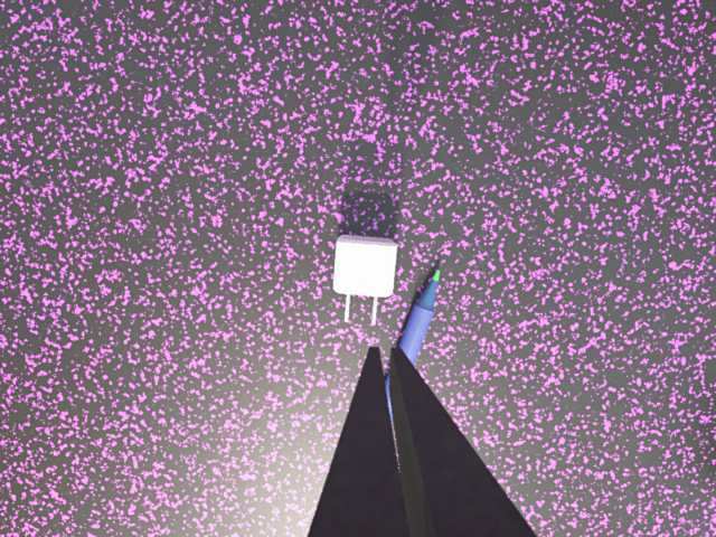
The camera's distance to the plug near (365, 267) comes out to 208 millimetres.
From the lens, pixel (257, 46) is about 216 millimetres away.
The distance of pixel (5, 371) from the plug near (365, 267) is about 192 millimetres.
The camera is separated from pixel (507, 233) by 229 millimetres.
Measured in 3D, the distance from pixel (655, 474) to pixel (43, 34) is 368 millimetres.
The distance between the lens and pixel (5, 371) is 242 millimetres.
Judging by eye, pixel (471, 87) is 219 millimetres from the camera.
